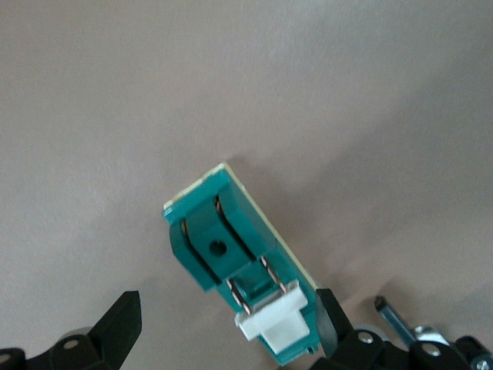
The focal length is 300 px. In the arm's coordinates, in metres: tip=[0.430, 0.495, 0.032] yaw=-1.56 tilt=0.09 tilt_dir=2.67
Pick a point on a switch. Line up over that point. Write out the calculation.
Switch: pixel (231, 254)
Where the gripper would land: (228, 294)
Gap right in the image ≈ 0.003 m
Gap up in the image ≈ 0.029 m
Image right, in the arm's axes = (cos(yaw), sin(yaw)) = (cos(-1.56), sin(-1.56)) = (0.011, -1.000)
Image up, in the arm's axes = (-sin(yaw), cos(yaw)) = (1.000, 0.011)
Move = gap right × image right + gap up × image up = 0.003 × (0.011, -1.000) + 0.029 × (1.000, 0.011) = (0.029, -0.003) m
New position = tip + move = (0.430, 0.495) + (0.029, -0.003) = (0.459, 0.492) m
Distance to move = √(0.029² + (-0.003)²) = 0.029 m
Already lined up (within 0.02 m)? 0.029 ≥ 0.02, so no
